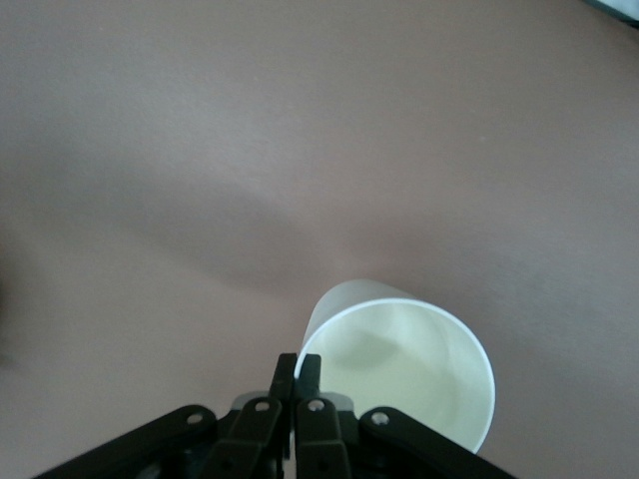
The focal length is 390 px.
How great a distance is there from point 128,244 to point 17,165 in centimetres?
10.7

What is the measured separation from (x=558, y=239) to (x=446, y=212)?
0.295 ft

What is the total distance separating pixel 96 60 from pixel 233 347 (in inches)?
9.75

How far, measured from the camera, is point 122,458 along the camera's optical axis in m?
0.095

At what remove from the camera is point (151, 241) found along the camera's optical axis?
1.015 ft

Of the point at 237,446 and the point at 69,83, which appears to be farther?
the point at 69,83

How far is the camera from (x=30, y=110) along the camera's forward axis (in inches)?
11.76

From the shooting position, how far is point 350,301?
0.150m

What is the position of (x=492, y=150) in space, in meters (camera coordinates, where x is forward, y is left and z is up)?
(0.291, -0.128, 0.071)

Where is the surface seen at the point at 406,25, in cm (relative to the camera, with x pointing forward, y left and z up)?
(28.2, -6.2, 16.0)

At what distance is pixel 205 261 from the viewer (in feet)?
1.017

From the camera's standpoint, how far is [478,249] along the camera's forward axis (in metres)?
0.301

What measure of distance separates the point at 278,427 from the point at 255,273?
203 millimetres

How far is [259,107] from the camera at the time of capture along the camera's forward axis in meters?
0.293

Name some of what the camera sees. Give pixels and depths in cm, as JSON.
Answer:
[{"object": "cup", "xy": [399, 370], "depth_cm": 20.0}]

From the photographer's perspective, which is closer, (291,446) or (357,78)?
(291,446)

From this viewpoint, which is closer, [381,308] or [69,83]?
[381,308]

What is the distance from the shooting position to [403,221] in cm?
30.0
